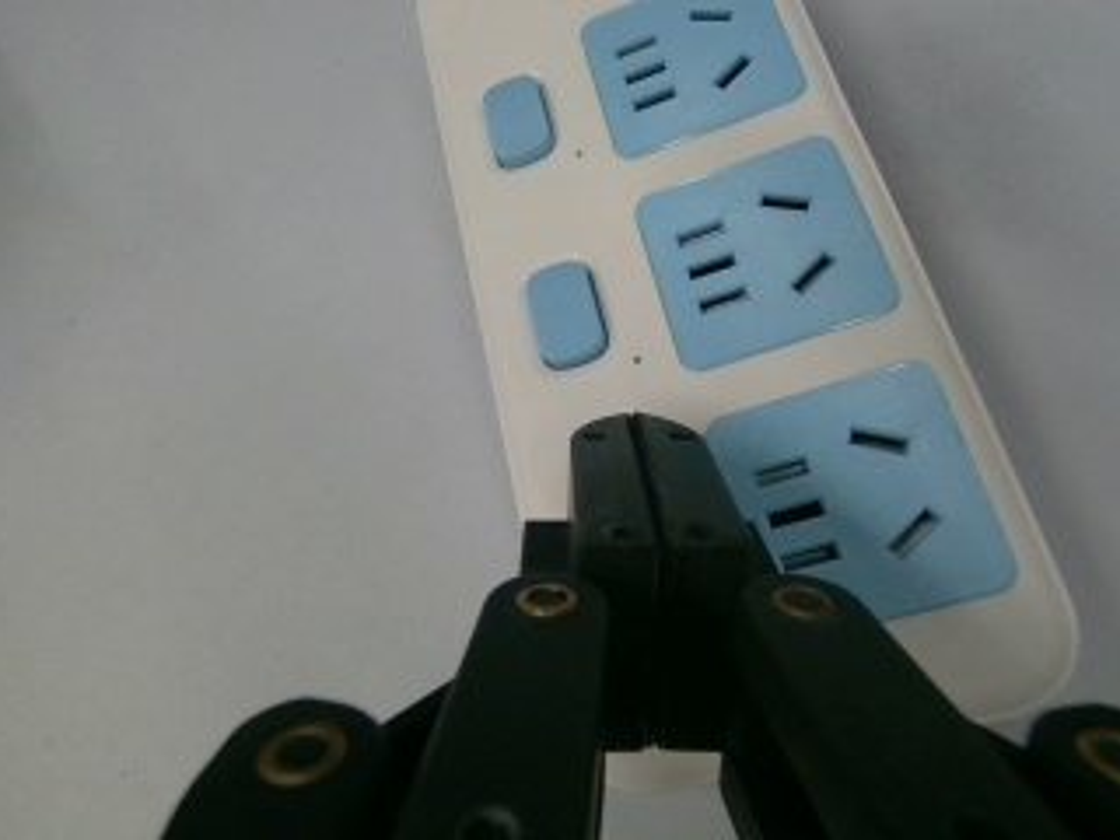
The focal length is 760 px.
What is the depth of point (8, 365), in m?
0.207
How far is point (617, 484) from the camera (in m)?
0.082
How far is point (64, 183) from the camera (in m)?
0.222
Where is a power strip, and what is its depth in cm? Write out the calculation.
Pixel: (757, 285)
Opposite edges: (507, 453), (923, 267)
Size in pixels = √((923 − 507)² + (453 − 267)²) = 456 px
True size ≈ 7.0 cm
Depth = focal length × true size ÷ size in pixels = 760 × 7.0 ÷ 456 = 11.7 cm
